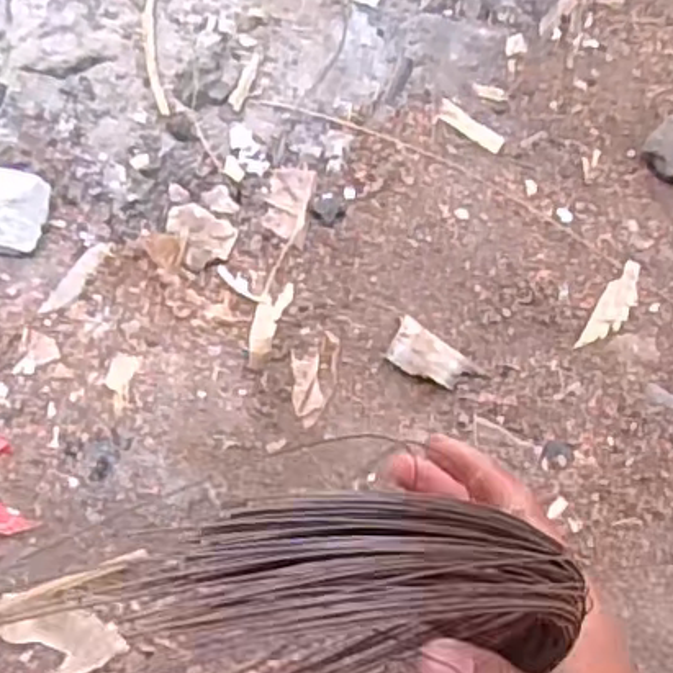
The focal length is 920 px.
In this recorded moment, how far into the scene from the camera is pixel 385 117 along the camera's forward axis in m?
0.791

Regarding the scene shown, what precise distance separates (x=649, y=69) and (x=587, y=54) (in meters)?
0.055

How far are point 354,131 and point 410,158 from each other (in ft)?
0.179

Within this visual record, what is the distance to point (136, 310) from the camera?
2.399ft

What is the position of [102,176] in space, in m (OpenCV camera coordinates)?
(-0.193, -0.132, 0.782)

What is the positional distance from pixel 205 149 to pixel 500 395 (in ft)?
1.053

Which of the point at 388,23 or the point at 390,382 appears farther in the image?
the point at 388,23

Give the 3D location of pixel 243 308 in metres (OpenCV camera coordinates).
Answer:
(-0.071, -0.021, 0.715)

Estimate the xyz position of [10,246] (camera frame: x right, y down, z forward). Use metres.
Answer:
(-0.260, -0.071, 0.758)

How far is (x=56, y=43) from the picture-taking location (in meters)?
0.827

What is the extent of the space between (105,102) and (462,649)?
24.94 inches

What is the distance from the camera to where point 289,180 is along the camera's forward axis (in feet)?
2.499

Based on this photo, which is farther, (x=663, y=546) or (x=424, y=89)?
(x=424, y=89)

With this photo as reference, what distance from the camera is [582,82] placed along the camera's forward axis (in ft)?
2.598

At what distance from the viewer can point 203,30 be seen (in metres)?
0.844

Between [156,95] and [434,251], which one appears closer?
[434,251]

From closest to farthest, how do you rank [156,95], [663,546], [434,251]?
[663,546] < [434,251] < [156,95]

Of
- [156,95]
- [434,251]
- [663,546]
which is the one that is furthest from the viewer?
[156,95]

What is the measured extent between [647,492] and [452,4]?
0.463 m

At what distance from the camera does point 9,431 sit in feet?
2.284

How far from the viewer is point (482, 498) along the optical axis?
0.390m

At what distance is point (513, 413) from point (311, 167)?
0.263m

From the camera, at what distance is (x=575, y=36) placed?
2.655ft
